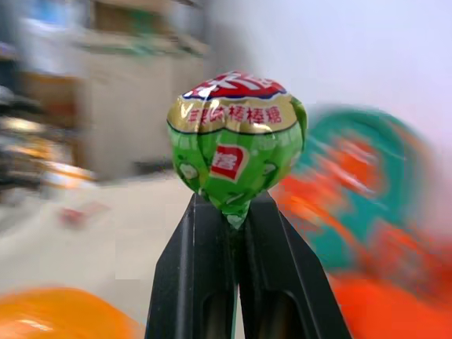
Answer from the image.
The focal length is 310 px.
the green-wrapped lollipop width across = 2.8 cm.
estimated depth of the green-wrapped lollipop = 6.2 cm.
